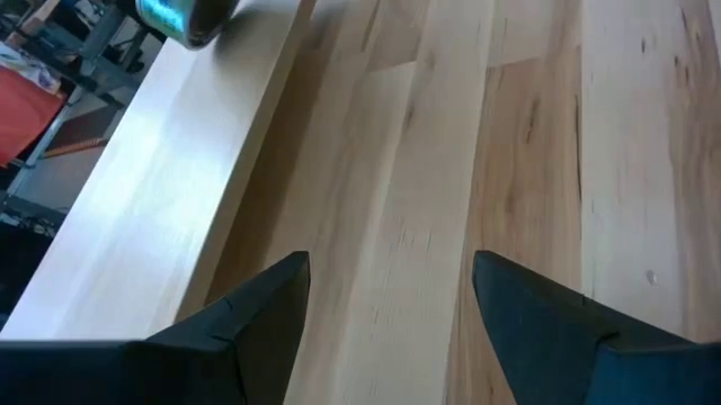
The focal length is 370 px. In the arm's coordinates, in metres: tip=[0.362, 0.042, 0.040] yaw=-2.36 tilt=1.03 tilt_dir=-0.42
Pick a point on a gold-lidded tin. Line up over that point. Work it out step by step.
Gold-lidded tin: at (192, 20)
Spot straight below the gripper: (454, 312)
Error right in the picture ≈ -0.116 m
Error up in the picture ≈ 0.180 m
Picture right, in the arm's axes = (cos(yaw), sin(yaw)) = (cos(-2.36), sin(-2.36)) = (-0.710, -0.704)
Picture up, in the arm's axes = (-sin(yaw), cos(yaw)) = (0.704, -0.710)
Move = error right × picture right + error up × picture up = -0.116 × (-0.710, -0.704) + 0.180 × (0.704, -0.710) = (0.209, -0.046) m
New position = tip + move = (0.362, 0.042) + (0.209, -0.046) = (0.571, -0.004) m
Length of the move = √(0.209² + (-0.046)²) = 0.214 m
Lined up to begin with (within 0.02 m)? 0.214 ≥ 0.02, so no
